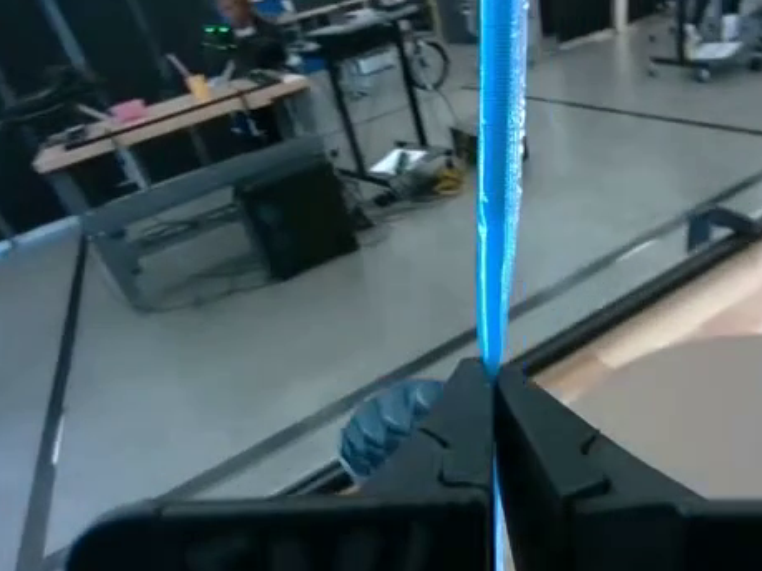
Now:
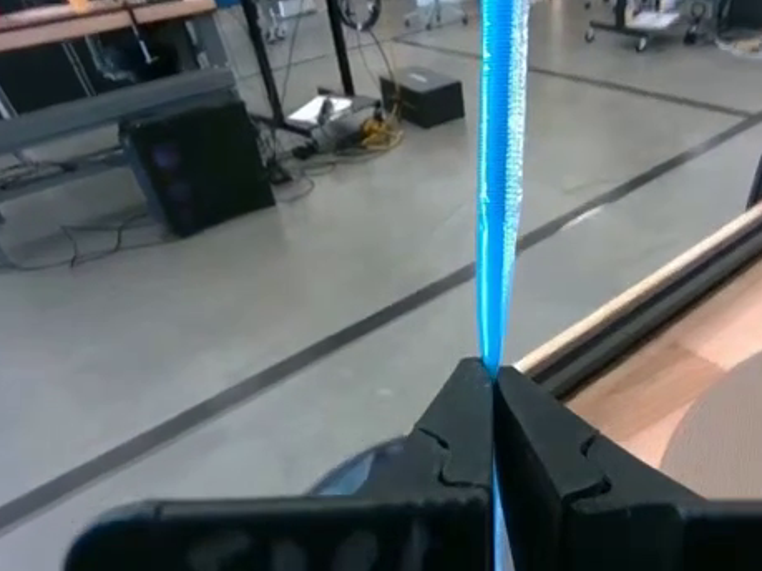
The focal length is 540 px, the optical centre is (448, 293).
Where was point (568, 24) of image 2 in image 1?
[633, 59]
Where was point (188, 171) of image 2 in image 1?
[287, 224]
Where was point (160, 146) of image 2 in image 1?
[264, 205]
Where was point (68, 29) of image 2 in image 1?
[195, 116]
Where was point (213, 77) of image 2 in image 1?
[306, 142]
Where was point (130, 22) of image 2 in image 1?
[241, 105]
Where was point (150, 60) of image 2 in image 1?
[256, 134]
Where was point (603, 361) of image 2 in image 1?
[541, 364]
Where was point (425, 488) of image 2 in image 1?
on the gripper
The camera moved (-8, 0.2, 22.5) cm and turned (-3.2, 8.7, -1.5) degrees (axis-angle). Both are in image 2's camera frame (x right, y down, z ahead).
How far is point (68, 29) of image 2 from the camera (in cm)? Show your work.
Same point in image 1: (195, 116)
Lens distortion: small
With the camera's turn undone = (195, 116) rotated by (3.2, -8.7, 1.5) degrees = (85, 56)
Disparity in y = 56 − 29 = 27 px
Pixels from centre = 56 − 293 = -237 px
Depth = (focal length × move down − pixels from centre × move ahead) ÷ disparity = (540 × 0.2 − (-237) × 22.5) ÷ 27 = (108 − (-5332.5)) ÷ 27 = 5440.5 ÷ 27 = 201.5 cm
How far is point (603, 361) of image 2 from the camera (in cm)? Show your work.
Same point in image 1: (541, 364)
Lens distortion: small
With the camera's turn undone = (541, 364) rotated by (3.2, -8.7, 1.5) degrees = (456, 334)
Disparity in x = 456 − 603 = -147 px
Pixels from centre = 456 − 448 = 8 px
Depth = (focal length × move right − pixels from centre × move ahead) ÷ disparity = (540 × (-8) − 8 × 22.5) ÷ (-147) = (-4320 − 180) ÷ (-147) = -4500 ÷ (-147) = 30.6 cm
